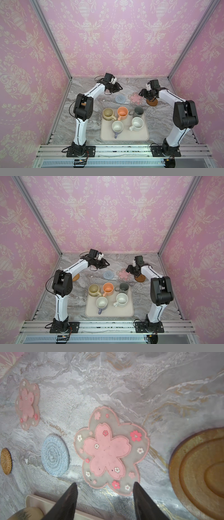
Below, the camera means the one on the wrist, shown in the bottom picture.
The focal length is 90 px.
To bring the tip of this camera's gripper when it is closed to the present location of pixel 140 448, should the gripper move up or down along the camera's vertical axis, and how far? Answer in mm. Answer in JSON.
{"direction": "up", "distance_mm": 30}

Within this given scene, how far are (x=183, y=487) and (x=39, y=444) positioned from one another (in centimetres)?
34.4

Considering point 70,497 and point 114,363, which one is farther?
point 114,363

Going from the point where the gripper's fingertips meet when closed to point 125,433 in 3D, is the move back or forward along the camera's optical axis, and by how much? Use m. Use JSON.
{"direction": "forward", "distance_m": 0.068}

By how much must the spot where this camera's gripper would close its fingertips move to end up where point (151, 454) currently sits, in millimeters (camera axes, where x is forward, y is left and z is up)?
(56, -68, 23)

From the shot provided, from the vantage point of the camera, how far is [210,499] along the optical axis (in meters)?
0.122

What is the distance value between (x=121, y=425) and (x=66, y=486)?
0.206 m

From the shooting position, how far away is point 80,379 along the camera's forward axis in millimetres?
193

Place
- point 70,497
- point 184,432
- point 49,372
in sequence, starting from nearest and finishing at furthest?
point 70,497, point 184,432, point 49,372

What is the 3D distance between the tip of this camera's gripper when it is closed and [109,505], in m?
0.121

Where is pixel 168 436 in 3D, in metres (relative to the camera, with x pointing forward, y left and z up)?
(0.141, -0.079, -0.001)

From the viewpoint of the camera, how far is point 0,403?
1.224ft

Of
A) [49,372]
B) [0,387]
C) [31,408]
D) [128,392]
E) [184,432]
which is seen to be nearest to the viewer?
[184,432]

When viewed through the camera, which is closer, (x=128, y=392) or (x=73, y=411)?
(x=128, y=392)

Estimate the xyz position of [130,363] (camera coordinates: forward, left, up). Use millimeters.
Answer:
(152, -30, 109)

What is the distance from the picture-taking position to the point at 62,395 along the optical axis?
0.713ft

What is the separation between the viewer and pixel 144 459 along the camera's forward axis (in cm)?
15.6

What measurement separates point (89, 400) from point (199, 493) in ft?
0.690

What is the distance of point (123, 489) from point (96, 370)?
0.695ft

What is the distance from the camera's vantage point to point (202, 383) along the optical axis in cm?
12.2

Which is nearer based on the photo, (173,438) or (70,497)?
(70,497)

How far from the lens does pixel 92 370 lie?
0.591 ft

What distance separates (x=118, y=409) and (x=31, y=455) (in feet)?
1.074

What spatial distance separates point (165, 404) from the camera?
0.456 ft

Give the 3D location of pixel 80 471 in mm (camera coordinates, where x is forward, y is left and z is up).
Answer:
(213, 74, -75)

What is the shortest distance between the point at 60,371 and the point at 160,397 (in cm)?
22.6

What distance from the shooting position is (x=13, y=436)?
34.1 cm
